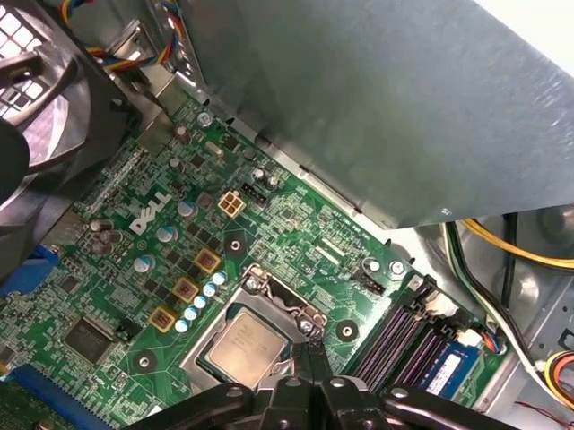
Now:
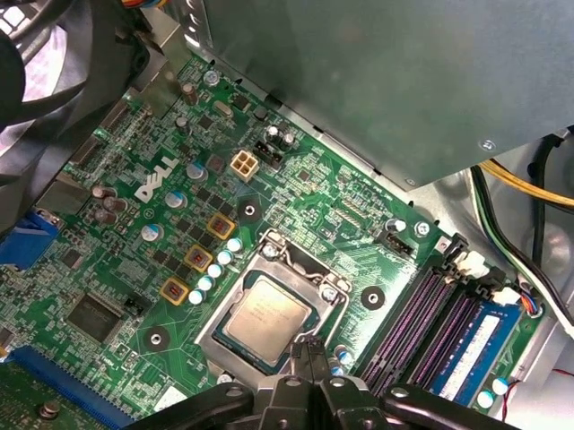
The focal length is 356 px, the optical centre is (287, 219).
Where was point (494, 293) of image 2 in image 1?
[459, 333]
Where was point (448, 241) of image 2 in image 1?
[421, 280]
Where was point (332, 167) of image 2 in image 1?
[314, 206]
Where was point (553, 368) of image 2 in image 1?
[516, 401]
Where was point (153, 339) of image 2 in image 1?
[142, 362]
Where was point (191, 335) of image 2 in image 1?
[177, 359]
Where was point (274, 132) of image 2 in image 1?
[260, 174]
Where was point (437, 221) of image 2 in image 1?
[412, 259]
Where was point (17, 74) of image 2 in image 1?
[21, 155]
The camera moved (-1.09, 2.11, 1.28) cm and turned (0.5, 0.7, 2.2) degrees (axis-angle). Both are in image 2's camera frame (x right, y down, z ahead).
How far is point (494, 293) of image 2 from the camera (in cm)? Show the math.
Match in image 1: (459, 333)
Lens distortion: small
With the camera's turn undone = (459, 333) rotated by (-0.5, -0.7, -2.2) degrees = (458, 329)
Parallax in x = 458 - 494 = -36 px
Pixels from centre = 458 - 287 = 171 px
Depth = (focal length * move right - pixels from centre * move ahead) / parallax = (356 * (-1.09) - 171 * 1.28) / (-36) = (-388.04 - 218.88) / (-36) = -606.92 / (-36) = 16.9 cm
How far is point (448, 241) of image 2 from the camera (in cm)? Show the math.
Match in image 1: (421, 280)
Lens distortion: small
With the camera's turn undone = (421, 280) rotated by (-0.5, -0.7, -2.2) degrees = (419, 278)
Parallax in y = 278 - 241 = 37 px
Pixels from centre = 278 - 219 = 59 px
Depth = (focal length * move down - pixels from centre * move ahead) / parallax = (356 * 2.11 - 59 * 1.28) / 37 = (751.16 - 75.52) / 37 = 675.64 / 37 = 18.3 cm
